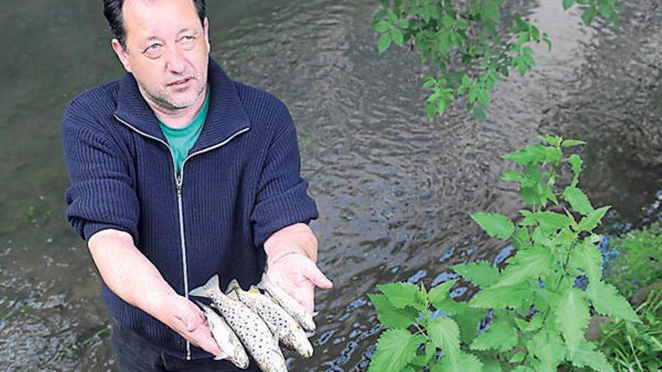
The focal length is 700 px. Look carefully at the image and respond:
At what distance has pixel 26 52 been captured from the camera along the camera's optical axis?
9.07 m

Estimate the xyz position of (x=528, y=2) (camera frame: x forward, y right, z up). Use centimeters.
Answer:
(973, 274, 254)

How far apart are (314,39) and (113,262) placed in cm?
735

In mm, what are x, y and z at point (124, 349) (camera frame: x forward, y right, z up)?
(2783, -819, -647)

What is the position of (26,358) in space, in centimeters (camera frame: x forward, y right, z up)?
(479, -207, -118)

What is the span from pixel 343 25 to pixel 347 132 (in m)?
2.80

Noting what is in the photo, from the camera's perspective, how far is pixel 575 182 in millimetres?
2662

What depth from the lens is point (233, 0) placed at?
10.4 meters

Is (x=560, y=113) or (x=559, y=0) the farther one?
(x=559, y=0)

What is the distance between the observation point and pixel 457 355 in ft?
7.83

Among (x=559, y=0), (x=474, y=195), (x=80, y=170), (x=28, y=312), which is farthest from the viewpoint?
(x=559, y=0)

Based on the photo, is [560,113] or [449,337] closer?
[449,337]

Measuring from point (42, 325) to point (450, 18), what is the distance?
3571 millimetres

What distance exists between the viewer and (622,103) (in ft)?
24.7

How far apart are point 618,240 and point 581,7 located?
424 centimetres

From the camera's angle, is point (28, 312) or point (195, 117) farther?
point (28, 312)

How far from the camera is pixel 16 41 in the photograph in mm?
9359

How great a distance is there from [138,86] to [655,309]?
2994 mm

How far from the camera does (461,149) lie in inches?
269

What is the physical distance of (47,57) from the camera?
29.3ft

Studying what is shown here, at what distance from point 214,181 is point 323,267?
10.2 ft

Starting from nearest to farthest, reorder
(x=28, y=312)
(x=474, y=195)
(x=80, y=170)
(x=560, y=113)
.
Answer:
(x=80, y=170) < (x=28, y=312) < (x=474, y=195) < (x=560, y=113)

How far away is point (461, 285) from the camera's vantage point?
17.0 ft
